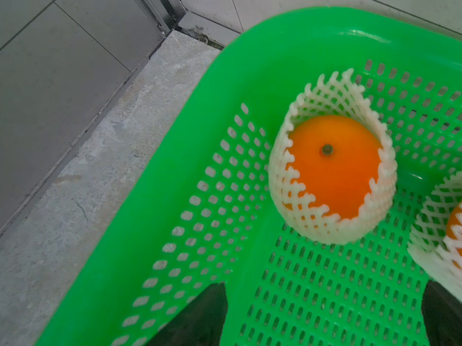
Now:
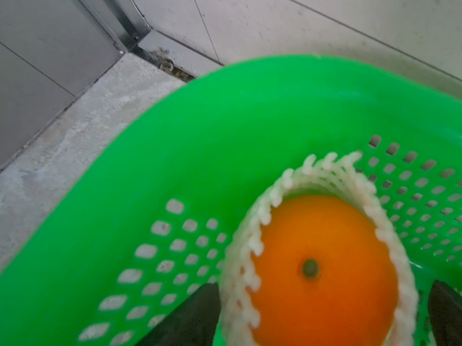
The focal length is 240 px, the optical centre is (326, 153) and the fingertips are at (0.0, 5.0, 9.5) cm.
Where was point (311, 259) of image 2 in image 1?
[328, 144]
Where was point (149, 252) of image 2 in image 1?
[226, 145]
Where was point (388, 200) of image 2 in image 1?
[382, 116]
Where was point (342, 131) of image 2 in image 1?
[346, 59]
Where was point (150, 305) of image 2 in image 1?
[226, 184]
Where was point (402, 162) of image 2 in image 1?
[388, 77]
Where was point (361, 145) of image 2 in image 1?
[360, 68]
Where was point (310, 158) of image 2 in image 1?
[321, 75]
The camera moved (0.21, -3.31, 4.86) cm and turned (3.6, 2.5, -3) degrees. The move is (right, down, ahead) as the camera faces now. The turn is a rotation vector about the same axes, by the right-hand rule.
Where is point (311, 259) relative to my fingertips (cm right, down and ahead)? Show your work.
Same point in image 1: (328, 144)
Lens distortion: small, but non-square pixels can throw off triangulation
Depth ≈ 9.0 cm
Right of the camera ≈ -0.5 cm
Down from the camera ≈ 3.7 cm
From the fingertips = (right, down, depth) - fingertips = (-0.5, 3.7, 9.0) - (0.0, 5.0, 9.5) = (-0.5, -1.3, -0.5) cm
If I closed now, would that point be between the fingertips? maybe
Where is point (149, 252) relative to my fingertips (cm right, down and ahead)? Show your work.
Same point in image 1: (226, 145)
Lens distortion: small
Corrected for the turn = (226, 145) rotated by (-3.6, -2.5, 3) degrees = (214, 154)
Parallax in y = 154 - 252 = -98 px
Pixels from centre = 154 - 153 = 1 px
Depth = (focal length × move down - pixels from centre × move ahead) / parallax = (240 × (-3.31) - 1 × 4.86) / (-98) = (-794.4 - 4.86) / (-98) = -799.26 / (-98) = 8.2 cm
Right of the camera ≈ -6.0 cm
Down from the camera ≈ 3.1 cm
From the fingertips = (right, down, depth) - fingertips = (-6.0, 3.1, 8.2) - (0.0, 5.0, 9.5) = (-6.0, -1.9, -1.3) cm
If I closed now, would that point be between the fingertips? no
